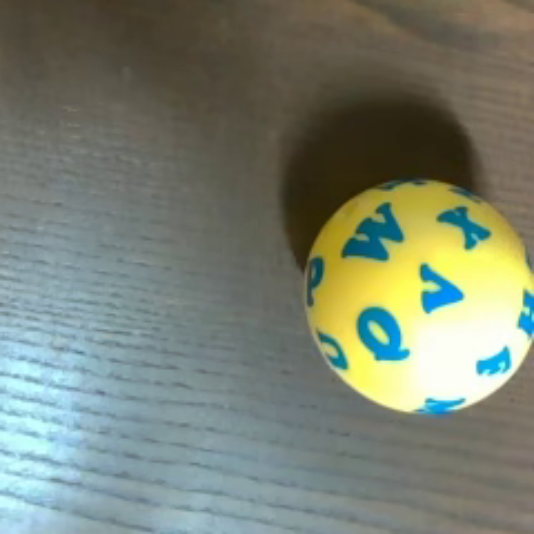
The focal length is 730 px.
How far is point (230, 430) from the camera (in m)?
0.244
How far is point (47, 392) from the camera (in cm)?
23.6
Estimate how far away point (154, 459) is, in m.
0.242
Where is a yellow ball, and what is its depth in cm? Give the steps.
Location: (421, 283)
Edges: (378, 188), (465, 405)
Size in pixels = √((465 - 378)² + (405 - 188)²) = 234 px
Physical size ≈ 6.1 cm
Depth = focal length · physical size / size in pixels = 730 · 6.1 / 234 = 19.0 cm
